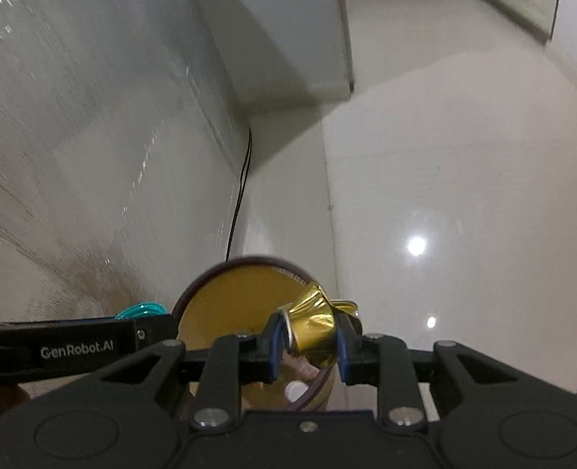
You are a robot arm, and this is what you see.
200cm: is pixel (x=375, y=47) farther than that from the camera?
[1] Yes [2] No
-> 2
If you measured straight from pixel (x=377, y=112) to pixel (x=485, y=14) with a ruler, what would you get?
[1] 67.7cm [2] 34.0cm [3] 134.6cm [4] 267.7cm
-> 3
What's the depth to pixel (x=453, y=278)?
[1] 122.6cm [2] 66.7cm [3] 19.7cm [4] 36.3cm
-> 2
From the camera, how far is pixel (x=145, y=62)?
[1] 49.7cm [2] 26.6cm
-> 1
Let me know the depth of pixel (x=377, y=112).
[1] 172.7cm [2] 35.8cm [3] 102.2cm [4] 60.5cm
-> 3
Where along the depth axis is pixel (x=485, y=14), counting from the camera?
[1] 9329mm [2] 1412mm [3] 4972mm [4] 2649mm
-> 2
